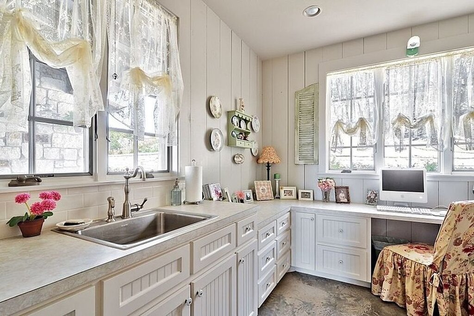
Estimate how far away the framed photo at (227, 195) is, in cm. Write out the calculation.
Endpoints: (225, 187), (229, 202)
Actual size ≈ 15.6 cm
Size in pixels = √((229 − 225)² + (202 − 187)²) = 16 px
Focal length ≈ 240 px
Depth = focal length × actual size ÷ size in pixels = 240 × 15.6 ÷ 16 = 234.0 cm
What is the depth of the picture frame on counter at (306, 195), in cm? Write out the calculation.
Endpoints: (298, 195), (313, 195)
Actual size ≈ 20.3 cm
Size in pixels = 313 − 298 = 15 px
Depth = focal length × actual size ÷ size in pixels = 240 × 20.3 ÷ 15 = 324.8 cm
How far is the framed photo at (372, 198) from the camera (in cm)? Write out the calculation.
Endpoints: (371, 189), (371, 205)
Actual size ≈ 18.5 cm
Size in pixels = 205 − 189 = 16 px
Depth = focal length × actual size ÷ size in pixels = 240 × 18.5 ÷ 16 = 277.5 cm
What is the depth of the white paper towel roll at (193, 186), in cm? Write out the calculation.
Endpoints: (193, 165), (193, 203)
Actual size ≈ 29.1 cm
Size in pixels = 203 − 165 = 38 px
Depth = focal length × actual size ÷ size in pixels = 240 × 29.1 ÷ 38 = 183.8 cm
